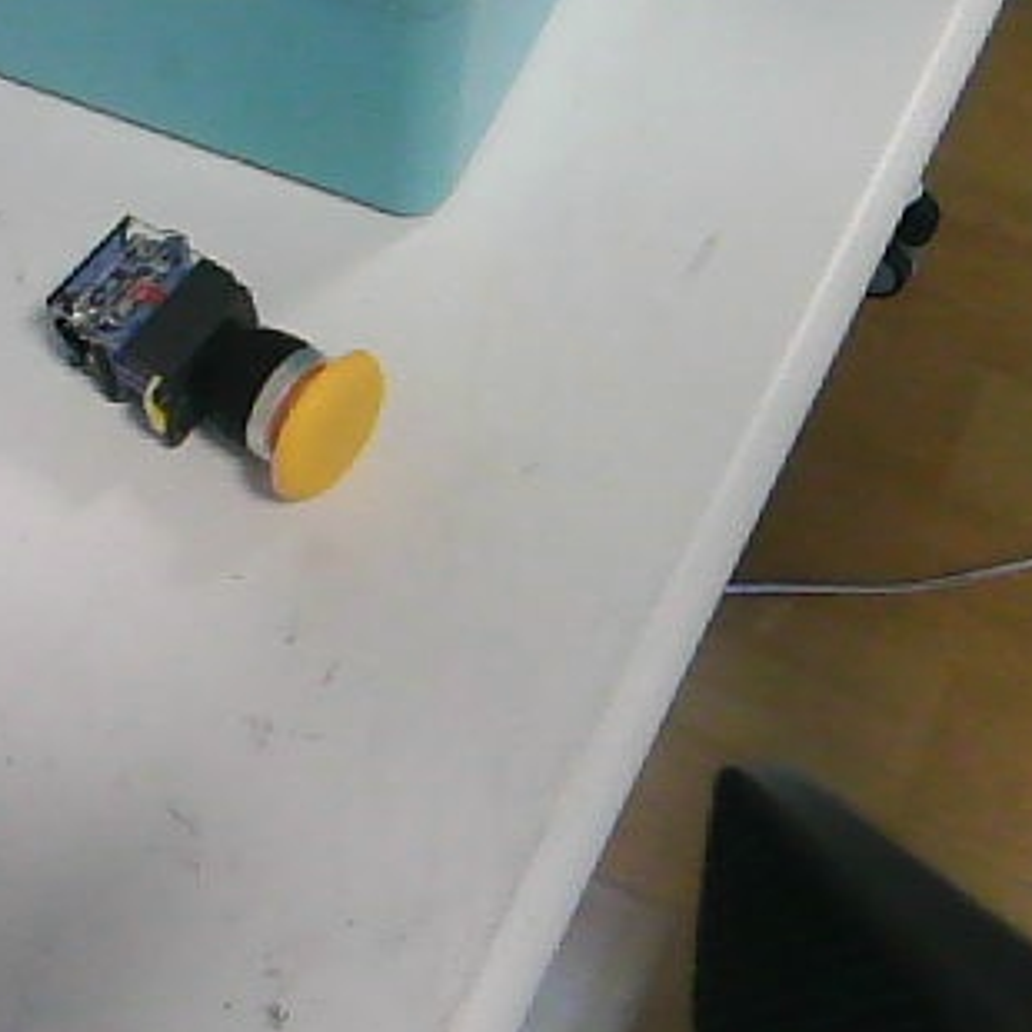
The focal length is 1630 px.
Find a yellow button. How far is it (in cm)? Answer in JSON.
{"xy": [334, 414], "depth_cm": 36.5}
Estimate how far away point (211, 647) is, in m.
0.367
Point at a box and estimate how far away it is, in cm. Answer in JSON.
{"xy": [294, 4], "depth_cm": 35.9}
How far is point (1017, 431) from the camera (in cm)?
125.9
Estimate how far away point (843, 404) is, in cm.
127.7
